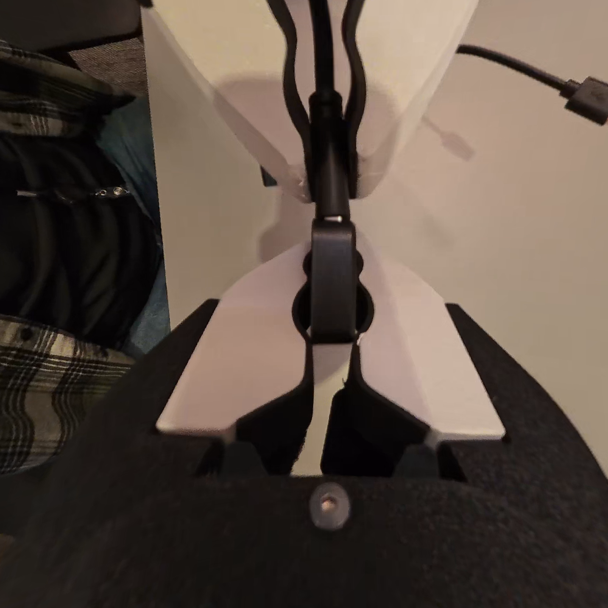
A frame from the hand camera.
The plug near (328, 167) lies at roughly 8.5 centimetres from the camera.
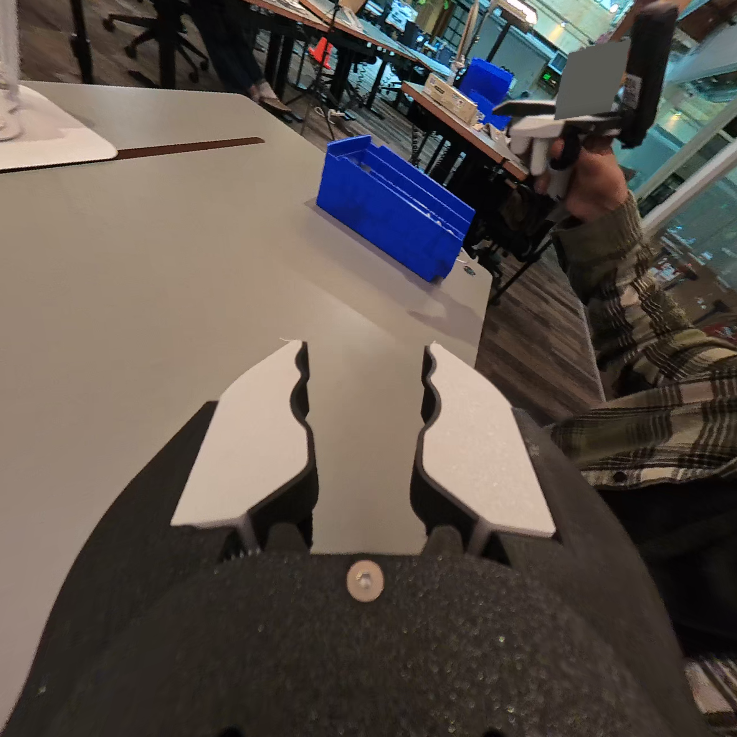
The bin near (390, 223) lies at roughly 55.2 centimetres from the camera.
